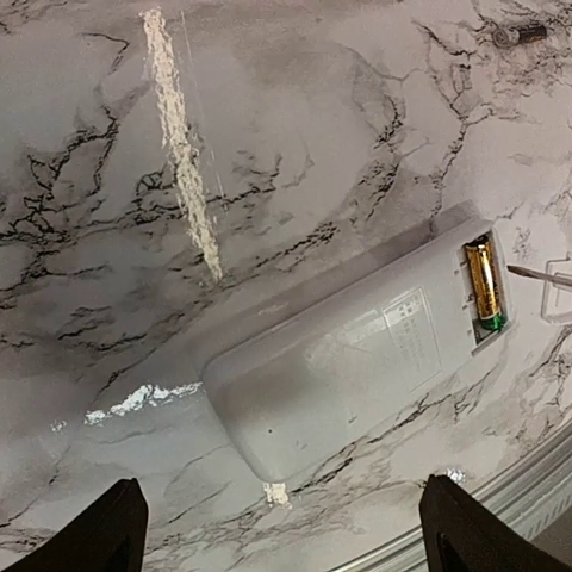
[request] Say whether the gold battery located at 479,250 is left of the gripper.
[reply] No.
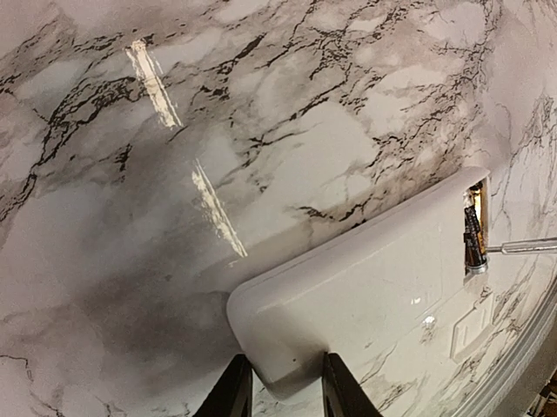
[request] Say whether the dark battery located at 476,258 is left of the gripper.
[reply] No.
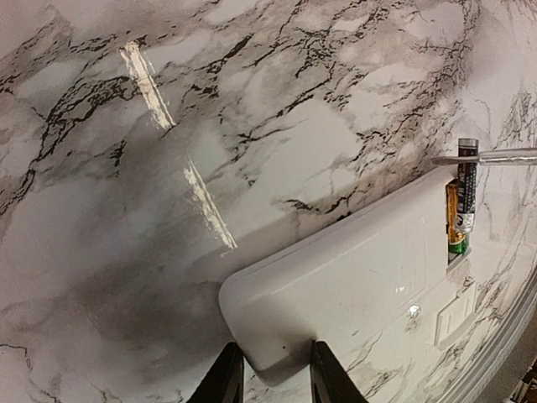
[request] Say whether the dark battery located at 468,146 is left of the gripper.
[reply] No.
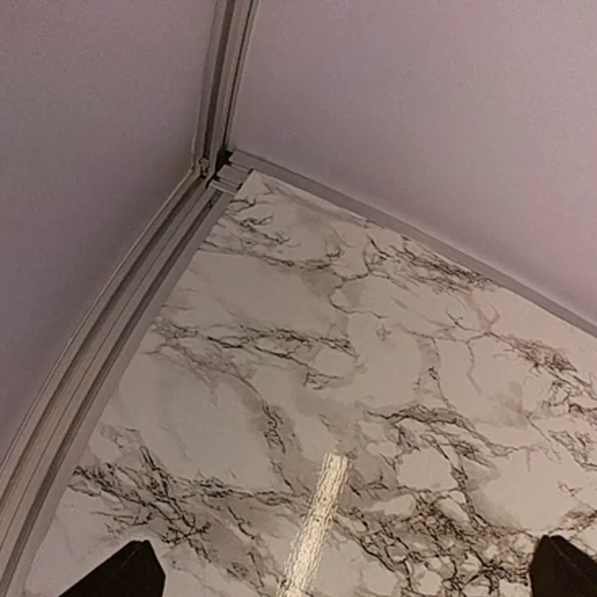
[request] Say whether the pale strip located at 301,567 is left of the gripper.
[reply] Yes.
